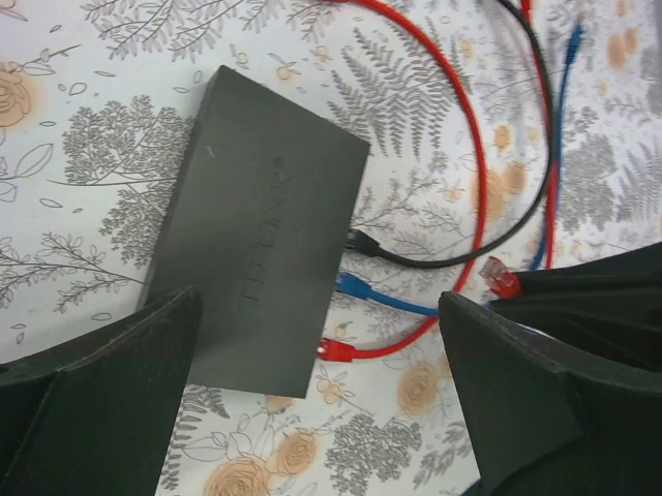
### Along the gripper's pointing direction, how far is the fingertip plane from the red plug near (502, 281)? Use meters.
roughly 0.045 metres

